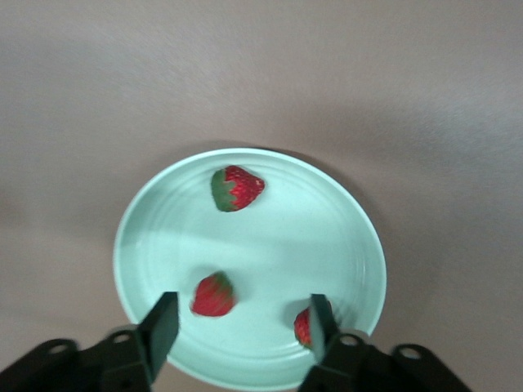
- How far is the plate near 270,245 from where the picture was taken?
- 245mm
- Does the plate near 270,245 lie left or right of the jaws?
- Right
- Give the vertical distance between the gripper's pointing direction and the plate near 270,245 in the hand-mounted camera view.
- Up by 20mm
